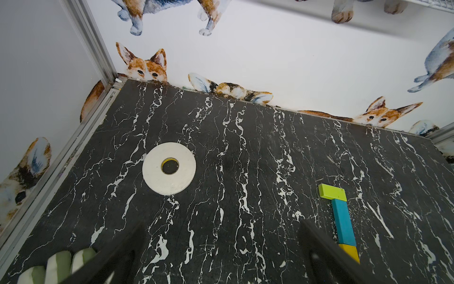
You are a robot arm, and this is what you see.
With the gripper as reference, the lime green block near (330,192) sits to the right.
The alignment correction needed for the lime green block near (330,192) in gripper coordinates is 26.8 centimeters to the right and 20.1 centimeters down.
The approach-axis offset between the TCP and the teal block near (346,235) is 15.5 centimeters.
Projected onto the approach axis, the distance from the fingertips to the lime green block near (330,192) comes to 23.1 centimeters.
